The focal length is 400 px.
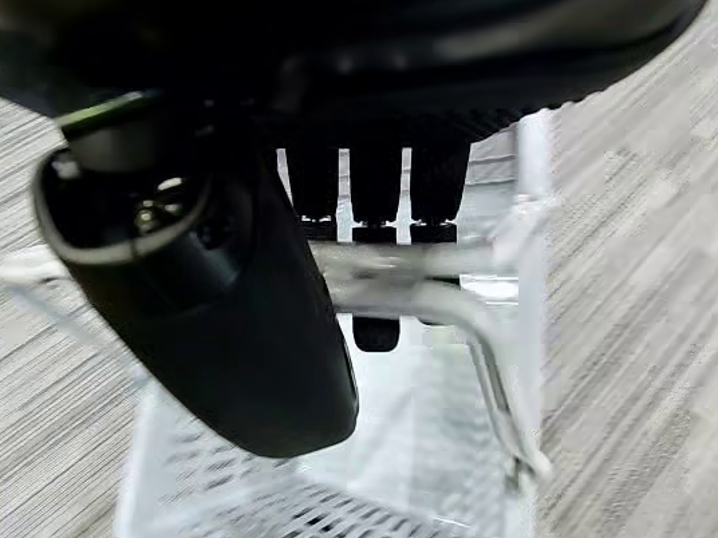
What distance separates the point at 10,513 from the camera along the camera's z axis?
1.886 feet

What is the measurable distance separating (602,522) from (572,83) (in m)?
0.668

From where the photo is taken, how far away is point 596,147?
883mm

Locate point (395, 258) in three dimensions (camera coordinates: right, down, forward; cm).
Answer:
(0.9, -0.2, 9.5)

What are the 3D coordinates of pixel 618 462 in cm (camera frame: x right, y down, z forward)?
(35.9, 26.9, 57.4)

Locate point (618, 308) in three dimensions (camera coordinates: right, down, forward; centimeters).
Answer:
(43.1, 6.6, 69.1)

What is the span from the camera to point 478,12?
0.044 metres

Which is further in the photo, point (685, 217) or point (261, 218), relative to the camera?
point (685, 217)

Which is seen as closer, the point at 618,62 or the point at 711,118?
the point at 618,62

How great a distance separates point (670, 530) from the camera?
1.740 feet

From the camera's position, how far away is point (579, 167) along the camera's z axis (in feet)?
2.809

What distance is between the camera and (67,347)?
27.85 inches

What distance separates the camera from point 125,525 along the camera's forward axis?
0.257 m

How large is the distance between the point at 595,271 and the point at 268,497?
2.155 ft

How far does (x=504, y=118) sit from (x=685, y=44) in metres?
1.385

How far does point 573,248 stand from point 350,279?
0.771m

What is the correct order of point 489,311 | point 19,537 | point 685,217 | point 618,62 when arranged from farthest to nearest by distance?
point 685,217 > point 19,537 > point 489,311 > point 618,62

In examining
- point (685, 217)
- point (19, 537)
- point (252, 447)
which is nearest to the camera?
point (252, 447)

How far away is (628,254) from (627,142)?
0.296 metres

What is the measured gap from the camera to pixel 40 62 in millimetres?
45

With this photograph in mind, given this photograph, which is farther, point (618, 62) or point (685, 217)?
point (685, 217)

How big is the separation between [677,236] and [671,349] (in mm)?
233

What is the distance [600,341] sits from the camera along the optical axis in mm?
662
